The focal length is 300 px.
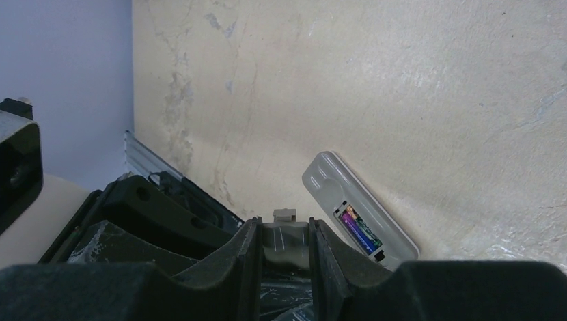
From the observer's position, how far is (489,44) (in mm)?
199

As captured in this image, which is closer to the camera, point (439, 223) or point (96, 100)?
point (439, 223)

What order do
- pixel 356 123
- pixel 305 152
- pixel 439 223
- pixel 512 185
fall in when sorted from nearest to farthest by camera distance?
1. pixel 512 185
2. pixel 439 223
3. pixel 356 123
4. pixel 305 152

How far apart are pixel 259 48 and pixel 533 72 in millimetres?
264

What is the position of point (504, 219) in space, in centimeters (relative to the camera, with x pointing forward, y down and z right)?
(20.7, 4.2, 15.9)

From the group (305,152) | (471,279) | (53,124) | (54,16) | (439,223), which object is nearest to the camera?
(471,279)

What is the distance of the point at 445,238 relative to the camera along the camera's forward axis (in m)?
0.24

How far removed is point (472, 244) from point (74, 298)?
0.855 feet

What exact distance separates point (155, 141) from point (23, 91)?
236mm

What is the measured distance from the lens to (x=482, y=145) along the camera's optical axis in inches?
8.25

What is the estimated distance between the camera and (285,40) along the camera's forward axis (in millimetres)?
324

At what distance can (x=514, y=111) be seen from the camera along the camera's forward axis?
0.19m

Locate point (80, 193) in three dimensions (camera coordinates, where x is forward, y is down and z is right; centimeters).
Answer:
(14.9, 1.7, -10.2)

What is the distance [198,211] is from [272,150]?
20.5 cm

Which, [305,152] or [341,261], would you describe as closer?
[341,261]

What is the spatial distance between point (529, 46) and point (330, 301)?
21.4 centimetres

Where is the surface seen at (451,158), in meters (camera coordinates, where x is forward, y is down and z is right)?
(0.226, -0.001, 0.130)

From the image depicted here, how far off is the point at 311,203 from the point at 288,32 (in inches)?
7.40

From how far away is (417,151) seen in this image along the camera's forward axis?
243 mm

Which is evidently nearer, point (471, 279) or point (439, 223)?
point (471, 279)

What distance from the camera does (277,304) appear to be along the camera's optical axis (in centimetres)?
15.9

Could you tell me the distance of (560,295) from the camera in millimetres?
31

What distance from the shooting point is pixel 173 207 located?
0.16m
